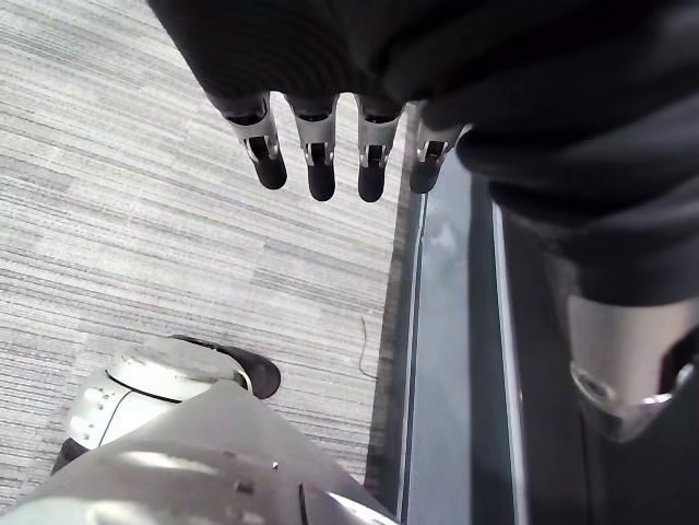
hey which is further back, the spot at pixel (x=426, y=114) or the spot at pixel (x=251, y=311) the spot at pixel (x=251, y=311)
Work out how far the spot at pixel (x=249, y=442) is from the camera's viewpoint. 133 mm
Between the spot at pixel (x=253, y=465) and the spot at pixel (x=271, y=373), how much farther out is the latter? 403 mm
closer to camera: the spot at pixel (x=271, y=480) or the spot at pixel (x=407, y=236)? the spot at pixel (x=271, y=480)
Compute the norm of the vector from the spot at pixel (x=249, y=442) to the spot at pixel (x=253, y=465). 22 mm
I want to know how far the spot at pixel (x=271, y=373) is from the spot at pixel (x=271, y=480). 430 mm
